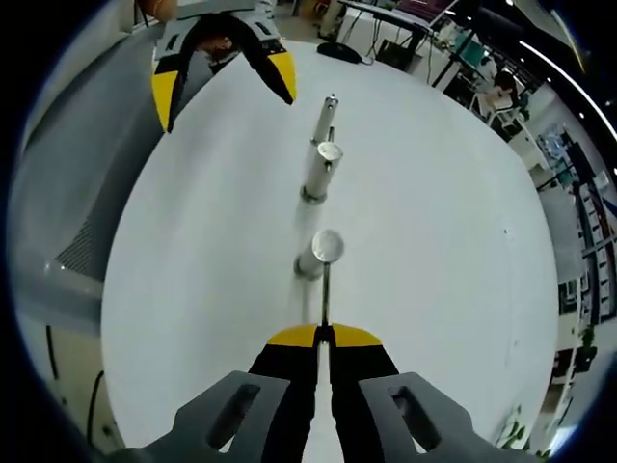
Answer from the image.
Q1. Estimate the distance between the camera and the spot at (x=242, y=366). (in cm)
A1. 13 cm

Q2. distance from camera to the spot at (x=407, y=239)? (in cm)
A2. 21 cm

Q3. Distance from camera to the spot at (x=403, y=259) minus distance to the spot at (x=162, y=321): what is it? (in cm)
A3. 7 cm

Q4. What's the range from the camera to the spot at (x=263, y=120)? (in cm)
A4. 22 cm

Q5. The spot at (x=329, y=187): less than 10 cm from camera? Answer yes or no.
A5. No

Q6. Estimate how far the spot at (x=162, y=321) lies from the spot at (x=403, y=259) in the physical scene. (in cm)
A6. 24 cm

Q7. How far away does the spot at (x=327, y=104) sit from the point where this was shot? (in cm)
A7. 17 cm

